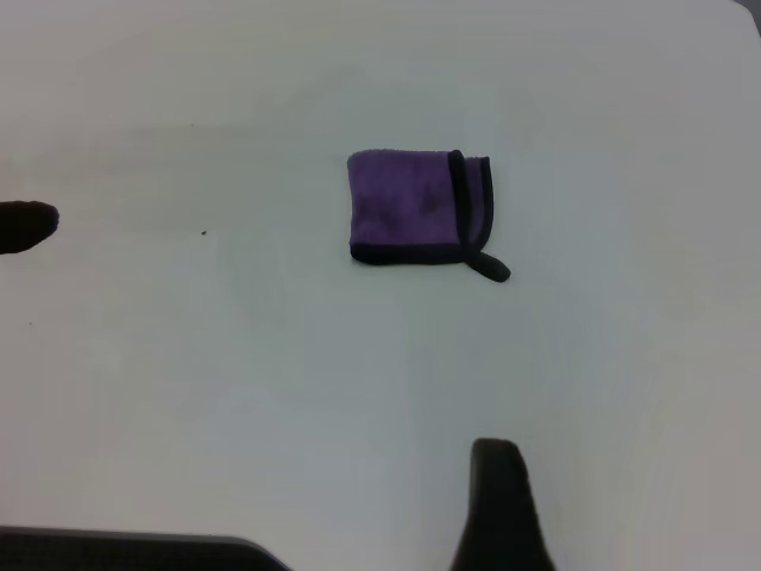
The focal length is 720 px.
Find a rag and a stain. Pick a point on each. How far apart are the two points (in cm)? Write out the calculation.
Rag: at (416, 205), depth ≈ 59.6 cm
Stain: at (24, 226), depth ≈ 60.1 cm
Offset in the image plane ≈ 32.4 cm
Depth offset = 60.1 − 59.6 = 0.5 cm
Straight-line distance = √(offset in the image plane² + depth offset²) = √(32.4² + 0.5²) = 32.4 cm
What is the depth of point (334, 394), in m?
0.515
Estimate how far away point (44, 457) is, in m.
0.493
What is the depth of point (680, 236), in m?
0.589
